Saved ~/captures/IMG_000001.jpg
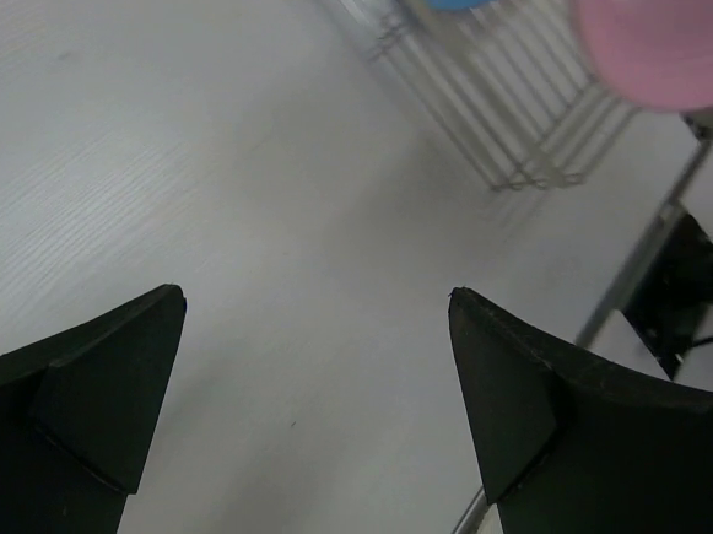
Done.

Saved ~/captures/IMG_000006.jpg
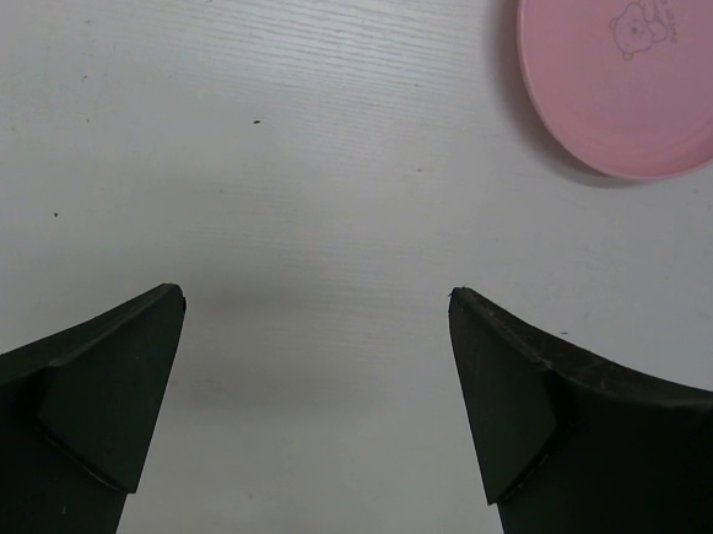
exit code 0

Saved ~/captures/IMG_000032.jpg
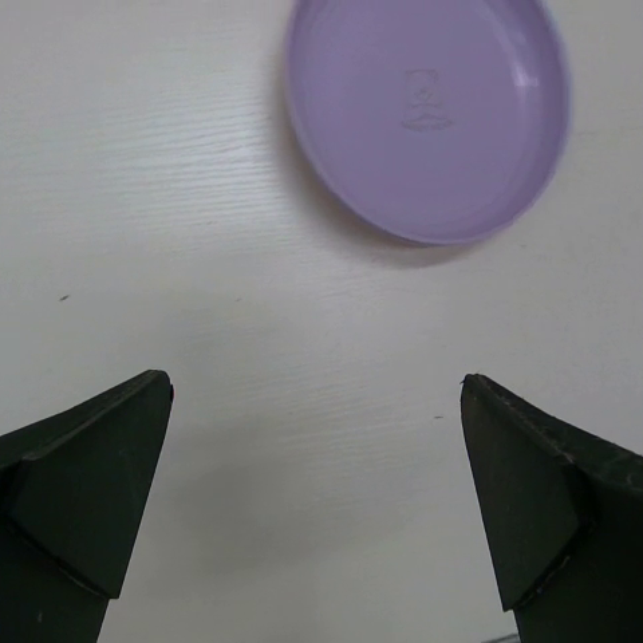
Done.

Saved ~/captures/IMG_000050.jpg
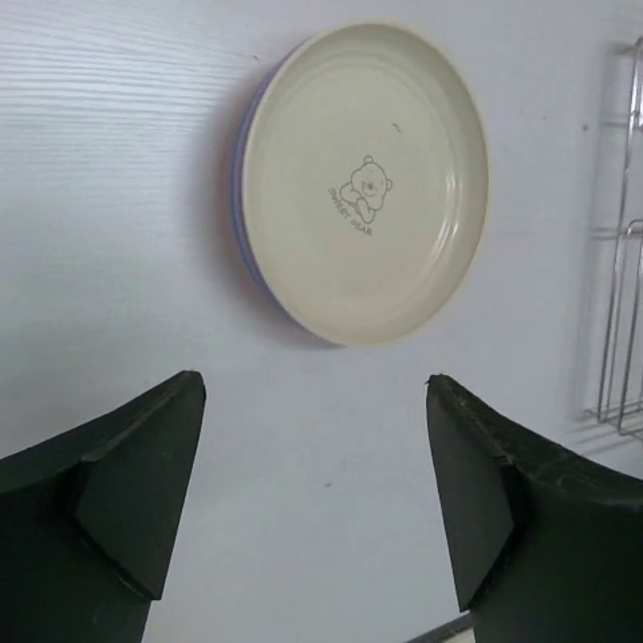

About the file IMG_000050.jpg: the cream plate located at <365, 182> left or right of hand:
right
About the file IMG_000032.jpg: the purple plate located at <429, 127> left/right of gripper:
right
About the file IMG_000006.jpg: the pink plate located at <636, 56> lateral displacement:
21.0 centimetres to the right
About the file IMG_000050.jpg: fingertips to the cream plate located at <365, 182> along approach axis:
21.2 centimetres
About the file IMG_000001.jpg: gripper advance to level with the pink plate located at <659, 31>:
14.9 centimetres
